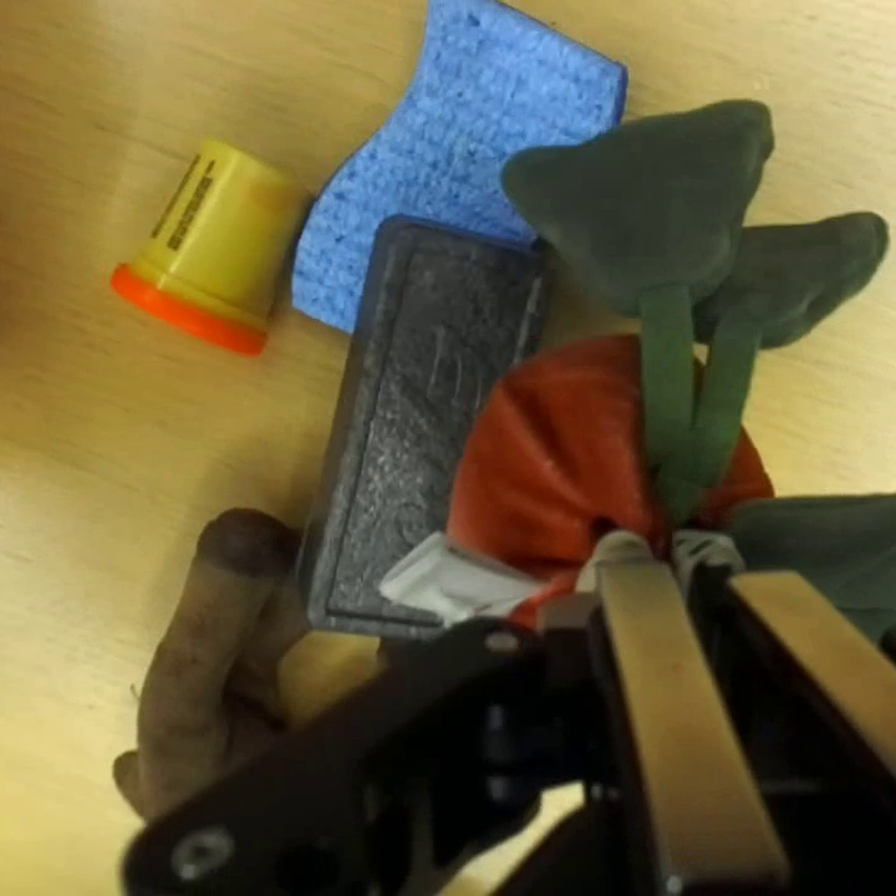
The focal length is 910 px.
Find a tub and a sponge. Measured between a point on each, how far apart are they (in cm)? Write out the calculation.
Tub: at (227, 237), depth ≈ 27.9 cm
Sponge: at (457, 136), depth ≈ 26.3 cm
Gap in the image plane ≈ 7.5 cm
Depth gap = 27.9 - 26.3 = 1.6 cm
Distance = √(gap in the image plane² + depth gap²) = √(7.5² + 1.6²) = 7.7 cm
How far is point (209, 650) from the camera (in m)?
0.283
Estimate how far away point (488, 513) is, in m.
0.174
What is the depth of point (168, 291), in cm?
27.6
